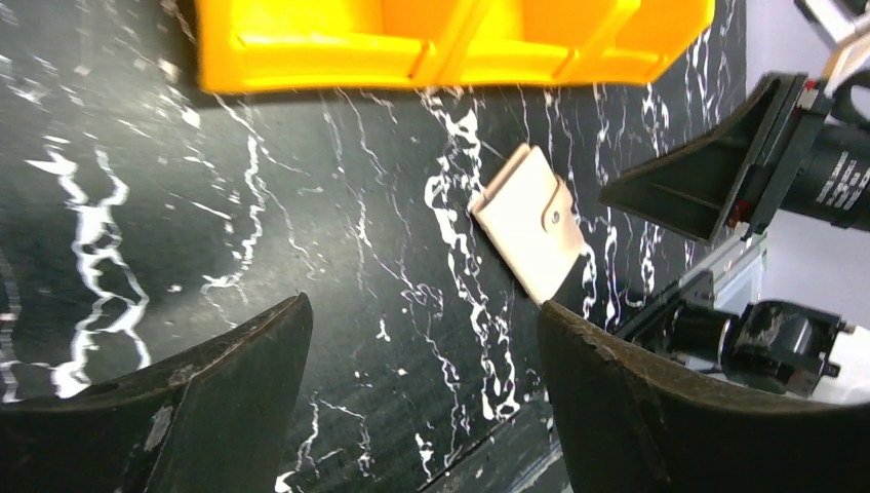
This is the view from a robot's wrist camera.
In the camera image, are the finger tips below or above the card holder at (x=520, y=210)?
In the camera image, the finger tips are below the card holder at (x=520, y=210).

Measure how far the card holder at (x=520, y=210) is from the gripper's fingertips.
It's 7.9 in.

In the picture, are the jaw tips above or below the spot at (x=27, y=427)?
The jaw tips appear above the spot at (x=27, y=427) in the picture.

